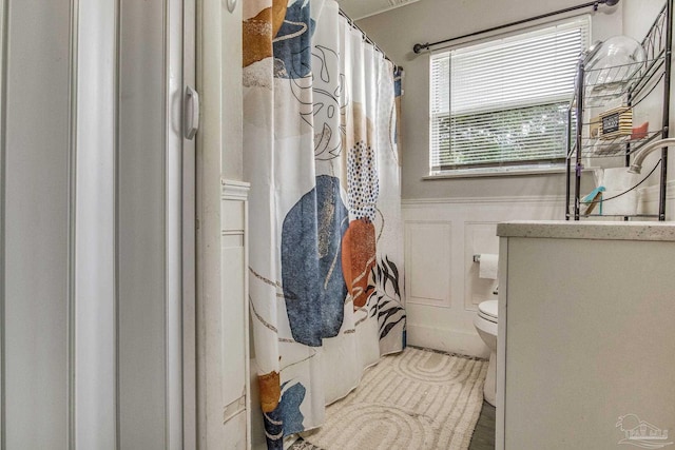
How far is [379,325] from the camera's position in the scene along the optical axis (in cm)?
199

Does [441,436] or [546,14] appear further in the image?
[546,14]

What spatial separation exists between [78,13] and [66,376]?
0.55m

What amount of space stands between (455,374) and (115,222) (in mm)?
1811

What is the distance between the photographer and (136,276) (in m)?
0.58

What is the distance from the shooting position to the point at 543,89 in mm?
1923

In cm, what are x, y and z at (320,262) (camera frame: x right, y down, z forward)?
(-7, 16, 142)

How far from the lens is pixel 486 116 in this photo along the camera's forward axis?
6.79ft

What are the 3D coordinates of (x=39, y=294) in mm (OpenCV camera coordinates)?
(-433, 101, 482)

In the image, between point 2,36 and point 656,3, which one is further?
point 656,3

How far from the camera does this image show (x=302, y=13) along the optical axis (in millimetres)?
1257

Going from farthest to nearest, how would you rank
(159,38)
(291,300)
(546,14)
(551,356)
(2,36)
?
(546,14), (291,300), (551,356), (159,38), (2,36)

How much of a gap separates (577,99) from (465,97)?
76cm

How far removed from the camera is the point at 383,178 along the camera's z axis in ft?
6.55

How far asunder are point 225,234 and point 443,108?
185 cm

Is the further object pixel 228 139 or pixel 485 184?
pixel 485 184

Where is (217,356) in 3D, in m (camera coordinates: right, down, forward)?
(-0.24, 0.26, 0.66)

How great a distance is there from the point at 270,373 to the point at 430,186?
1.57 metres

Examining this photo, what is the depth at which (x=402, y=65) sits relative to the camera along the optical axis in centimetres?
227

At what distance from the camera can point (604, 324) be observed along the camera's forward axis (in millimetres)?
688

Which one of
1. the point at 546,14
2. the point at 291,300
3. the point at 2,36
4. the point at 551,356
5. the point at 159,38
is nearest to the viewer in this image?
the point at 2,36

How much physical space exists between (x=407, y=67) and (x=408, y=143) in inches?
20.1

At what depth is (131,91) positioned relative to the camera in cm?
57
